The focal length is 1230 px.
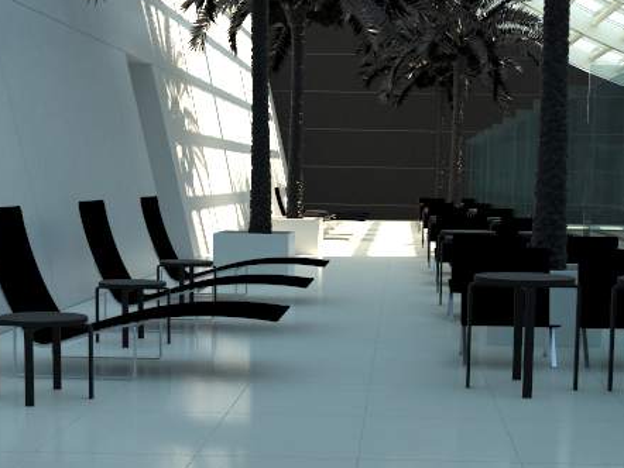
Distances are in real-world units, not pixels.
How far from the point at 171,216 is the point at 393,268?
403 cm

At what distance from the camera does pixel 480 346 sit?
10.4m

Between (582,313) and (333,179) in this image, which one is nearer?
(582,313)

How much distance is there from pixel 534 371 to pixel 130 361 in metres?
3.03

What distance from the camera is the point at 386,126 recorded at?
41273 millimetres

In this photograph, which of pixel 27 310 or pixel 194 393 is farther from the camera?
pixel 27 310

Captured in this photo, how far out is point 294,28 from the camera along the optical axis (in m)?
22.6

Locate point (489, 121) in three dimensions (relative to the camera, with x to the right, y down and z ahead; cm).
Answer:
(590, -369, 4104)

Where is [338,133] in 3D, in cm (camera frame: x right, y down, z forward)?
(90, -332, 4142)

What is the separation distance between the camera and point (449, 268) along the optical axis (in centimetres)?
1953

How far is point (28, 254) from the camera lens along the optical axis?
932 cm

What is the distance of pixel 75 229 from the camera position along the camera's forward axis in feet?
45.8

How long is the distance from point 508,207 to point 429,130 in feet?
55.4

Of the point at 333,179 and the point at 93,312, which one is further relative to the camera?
the point at 333,179

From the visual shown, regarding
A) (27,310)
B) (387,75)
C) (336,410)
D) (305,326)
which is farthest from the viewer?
(387,75)

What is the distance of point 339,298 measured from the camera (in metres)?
14.5

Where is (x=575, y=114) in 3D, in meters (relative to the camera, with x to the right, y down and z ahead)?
(3.42, -1.54, 15.97)

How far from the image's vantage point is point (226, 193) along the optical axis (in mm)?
26239

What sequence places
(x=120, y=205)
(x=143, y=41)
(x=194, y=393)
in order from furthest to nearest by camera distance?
(x=143, y=41) → (x=120, y=205) → (x=194, y=393)

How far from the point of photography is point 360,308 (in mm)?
13379

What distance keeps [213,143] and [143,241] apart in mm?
8943

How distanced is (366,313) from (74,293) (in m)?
3.16

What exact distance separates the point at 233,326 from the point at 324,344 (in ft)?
4.79
